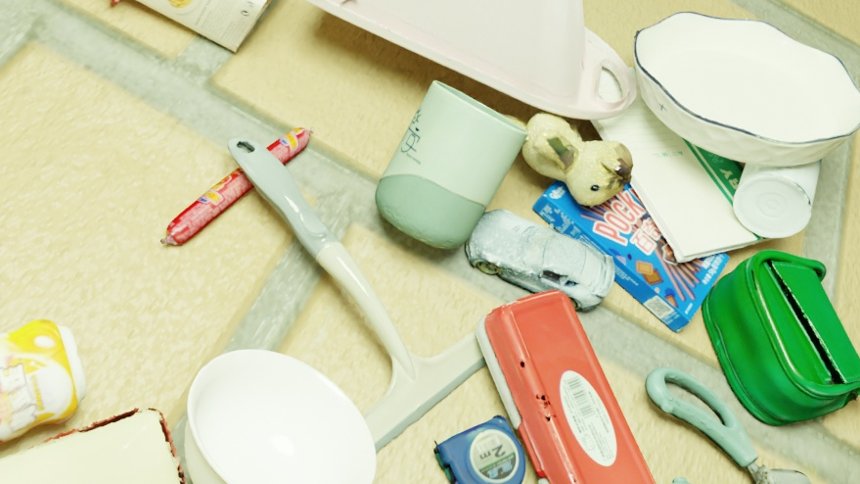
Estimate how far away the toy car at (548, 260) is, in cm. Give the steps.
Endpoints: (472, 231), (611, 287)
Real size ~ 11.9 cm
Size in pixels = sqrt((611 - 472)**2 + (287 - 231)**2) = 150 px
Focal length ~ 900 px
Depth = focal length * real size / size in pixels = 900 * 11.9 / 150 = 71.4 cm
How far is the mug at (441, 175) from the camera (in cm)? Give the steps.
Endpoints: (482, 103), (411, 238)
Real size ~ 11.7 cm
Size in pixels = sqrt((482 - 411)**2 + (238 - 103)**2) = 153 px
Depth = focal length * real size / size in pixels = 900 * 11.7 / 153 = 68.8 cm
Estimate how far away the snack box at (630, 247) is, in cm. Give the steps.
Endpoints: (553, 183), (705, 297)
Real size ~ 16.1 cm
Size in pixels = sqrt((705 - 553)**2 + (297 - 183)**2) = 190 px
Depth = focal length * real size / size in pixels = 900 * 16.1 / 190 = 76.3 cm
